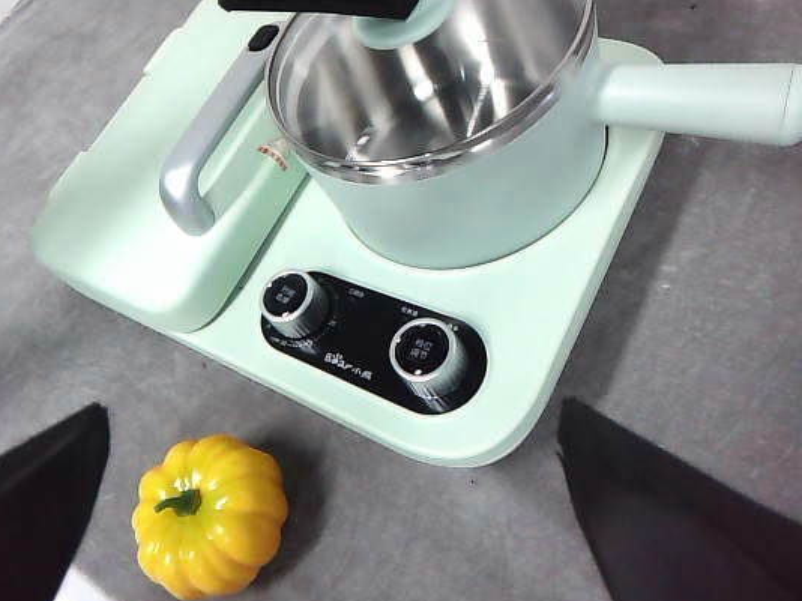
distance from camera to the steamer: 12 in
sideways and up-down gripper shift to the pumpkin: 2 in left, 7 in down
the pumpkin forward offset from fingertips along the tool axis: 7 in
lateral correction for the steamer: Right
